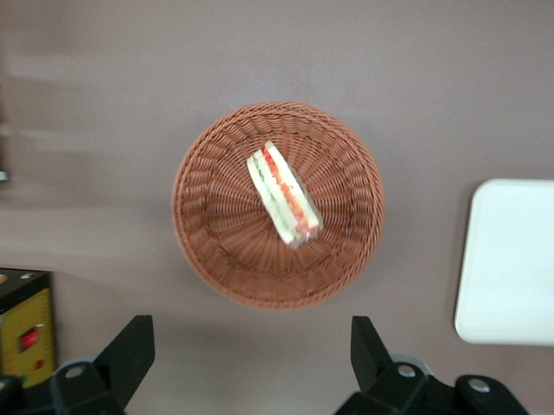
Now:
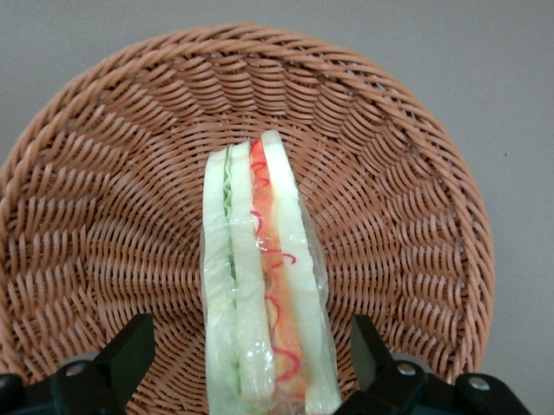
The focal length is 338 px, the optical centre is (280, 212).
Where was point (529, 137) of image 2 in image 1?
[386, 96]
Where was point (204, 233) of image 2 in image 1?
[257, 188]
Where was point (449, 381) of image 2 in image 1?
[374, 216]
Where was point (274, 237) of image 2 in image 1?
[283, 182]
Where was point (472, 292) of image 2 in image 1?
[369, 176]
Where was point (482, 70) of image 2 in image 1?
[352, 74]
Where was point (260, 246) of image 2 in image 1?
[279, 187]
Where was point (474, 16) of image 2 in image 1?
[339, 51]
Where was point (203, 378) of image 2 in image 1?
[277, 258]
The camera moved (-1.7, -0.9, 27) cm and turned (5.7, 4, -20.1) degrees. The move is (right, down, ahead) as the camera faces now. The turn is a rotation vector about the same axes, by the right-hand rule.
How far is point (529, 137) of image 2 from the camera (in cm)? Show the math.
Match in image 1: (386, 96)
Lens distortion: small
With the camera's turn undone = (386, 96) rotated by (-5.7, -4, 20.1) degrees = (385, 171)
Disparity in x = 385 - 529 = -144 px
Pixels from centre = 385 - 280 = 105 px
Depth = (focal length × move right - pixels from centre × move ahead) / disparity = (338 × (-1.7) - 105 × 27) / (-144) = (-574.6 - 2835) / (-144) = -3409.6 / (-144) = 23.7 cm
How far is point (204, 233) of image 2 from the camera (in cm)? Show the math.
Match in image 1: (257, 188)
Lens distortion: small
With the camera's turn undone = (257, 188) rotated by (-5.7, -4, 20.1) degrees = (238, 210)
Disparity in x = 238 - 204 = 34 px
Pixels from centre = 238 - 280 = -42 px
Depth = (focal length × move right - pixels from centre × move ahead) / disparity = (338 × (-1.7) - (-42) × 27) / 34 = (-574.6 - (-1134)) / 34 = 559.4 / 34 = 16.5 cm
